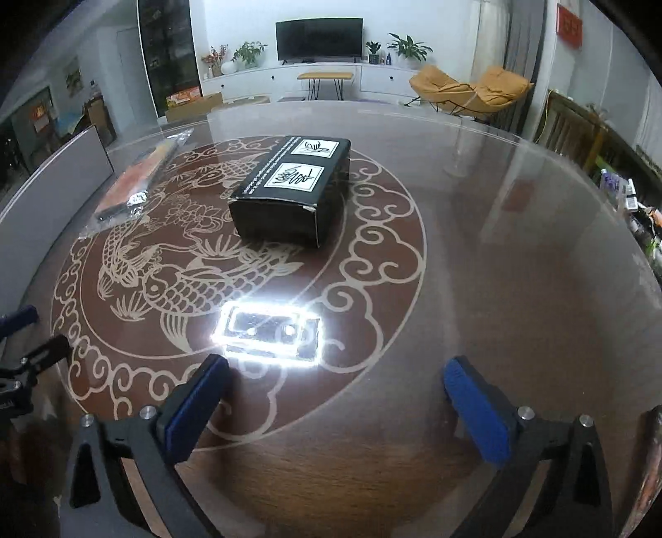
the spot at pixel [341, 428] compared to the spot at pixel [281, 318], nearer	spot at pixel [341, 428]
depth at the table located at [516, 269] (metres)	0.138
the spot at pixel [455, 192] vs the spot at pixel [313, 367] nearer camera	spot at pixel [313, 367]
the spot at pixel [171, 227] farther than the spot at pixel [143, 368] by (metres)	0.063
